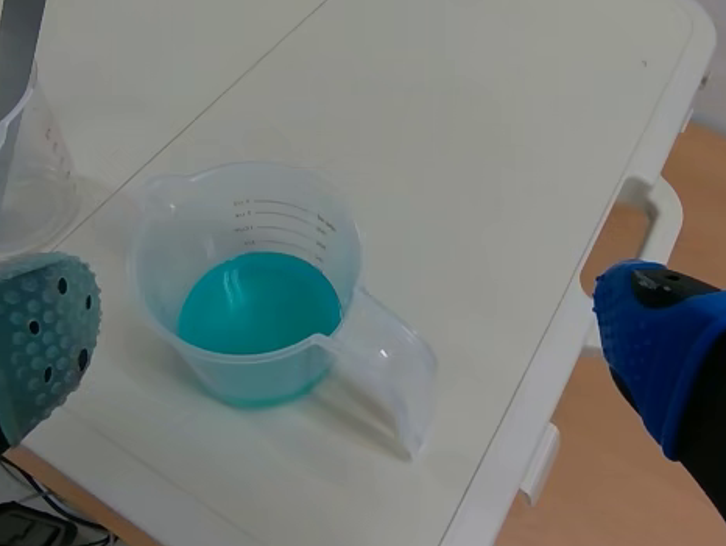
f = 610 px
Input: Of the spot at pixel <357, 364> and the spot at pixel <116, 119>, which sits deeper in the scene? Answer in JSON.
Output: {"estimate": "spot at pixel <116, 119>"}
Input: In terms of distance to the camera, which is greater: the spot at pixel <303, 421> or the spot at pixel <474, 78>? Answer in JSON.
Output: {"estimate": "spot at pixel <474, 78>"}
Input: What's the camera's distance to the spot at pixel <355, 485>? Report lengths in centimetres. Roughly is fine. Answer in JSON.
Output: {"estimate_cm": 29}
